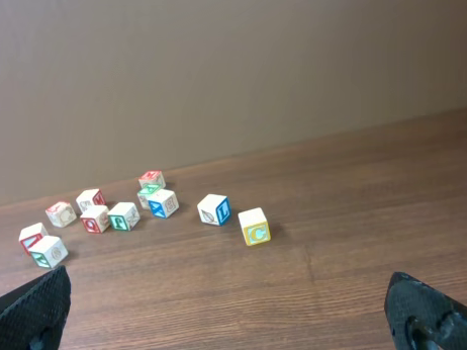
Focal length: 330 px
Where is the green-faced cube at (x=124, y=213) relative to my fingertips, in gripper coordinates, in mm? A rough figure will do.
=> Left 150 mm; down 184 mm; forward 326 mm.
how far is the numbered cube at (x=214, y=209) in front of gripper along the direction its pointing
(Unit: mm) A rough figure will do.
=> Around 295 mm.
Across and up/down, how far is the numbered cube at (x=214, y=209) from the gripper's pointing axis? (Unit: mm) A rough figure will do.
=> Left 20 mm; down 157 mm.
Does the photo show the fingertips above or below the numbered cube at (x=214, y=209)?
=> Below.
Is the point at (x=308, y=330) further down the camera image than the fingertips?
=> Yes.
